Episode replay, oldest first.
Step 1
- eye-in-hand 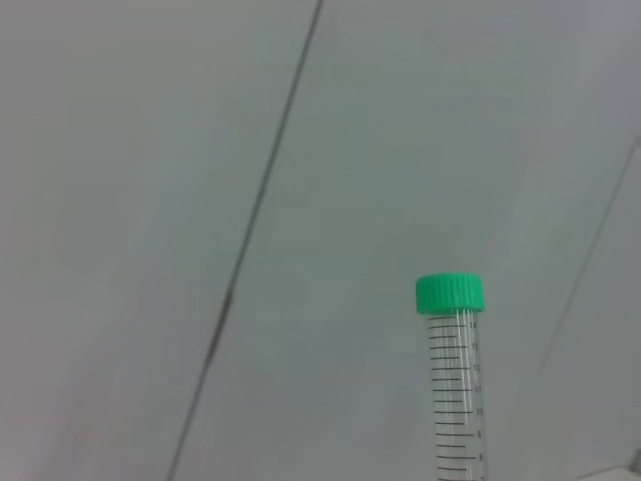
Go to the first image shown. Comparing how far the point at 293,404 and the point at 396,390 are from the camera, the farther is the point at 396,390.
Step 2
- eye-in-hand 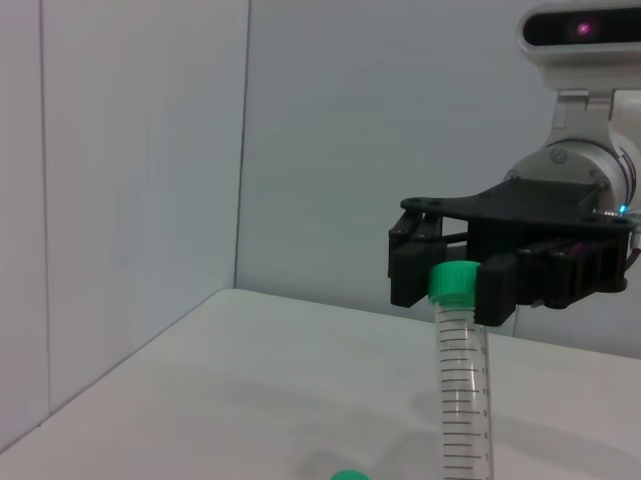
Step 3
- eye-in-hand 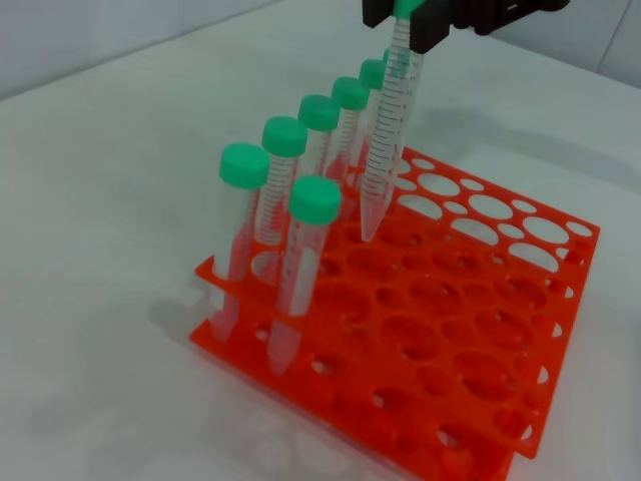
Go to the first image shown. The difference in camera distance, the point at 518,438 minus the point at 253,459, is twenty-three centimetres.
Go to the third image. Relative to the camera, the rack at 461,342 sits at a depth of twenty-nine centimetres.
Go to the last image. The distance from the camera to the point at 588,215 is fifty-one centimetres.
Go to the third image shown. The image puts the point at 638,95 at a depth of seventy-nine centimetres.
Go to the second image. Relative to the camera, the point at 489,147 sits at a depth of seventy-four centimetres.
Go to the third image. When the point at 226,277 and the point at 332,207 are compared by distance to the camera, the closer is the point at 332,207.
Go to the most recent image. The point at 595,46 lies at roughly eighty-four centimetres from the camera.
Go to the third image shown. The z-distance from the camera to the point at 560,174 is fifty-six centimetres.
